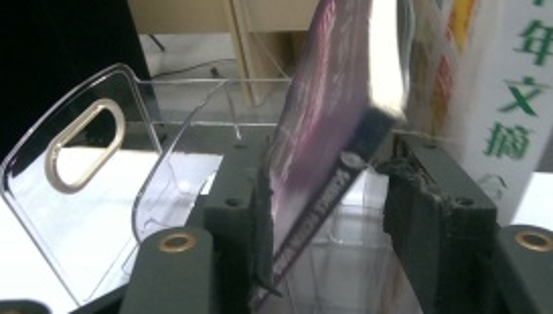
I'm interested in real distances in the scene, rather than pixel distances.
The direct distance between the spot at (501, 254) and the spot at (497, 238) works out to 3 mm.
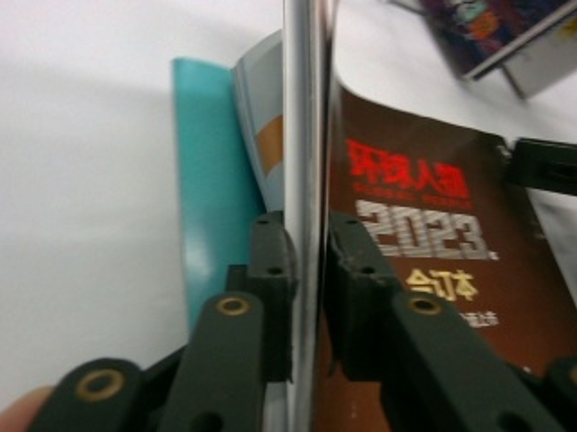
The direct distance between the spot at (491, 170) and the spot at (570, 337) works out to 97 mm.
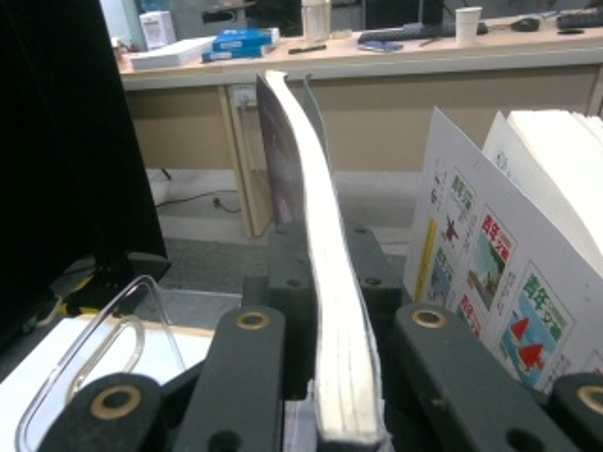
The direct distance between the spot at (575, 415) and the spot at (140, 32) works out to 5155 mm.
